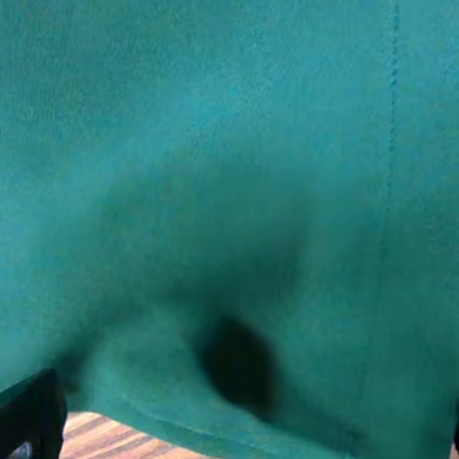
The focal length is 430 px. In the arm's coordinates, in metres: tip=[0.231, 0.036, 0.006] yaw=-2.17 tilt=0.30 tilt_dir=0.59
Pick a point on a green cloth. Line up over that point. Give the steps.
Green cloth: at (171, 182)
Spot straight below the gripper: (283, 354)
Offset right in the image ≈ -0.028 m
Offset up in the image ≈ 0.043 m
Image right, in the arm's axes = (cos(yaw), sin(yaw)) = (cos(-2.17), sin(-2.17)) = (-0.564, -0.826)
Image up, in the arm's axes = (-sin(yaw), cos(yaw)) = (0.826, -0.564)
Move = offset right * image right + offset up * image up = -0.028 * (-0.564, -0.826) + 0.043 * (0.826, -0.564) = (0.051, -0.001) m
Target = tip + move = (0.231, 0.036) + (0.051, -0.001) = (0.282, 0.035) m
Length of the move = sqrt(0.051^2 + (-0.001)^2) = 0.051 m
Lined up already (within 0.02 m)? 0.051 >= 0.02, so no
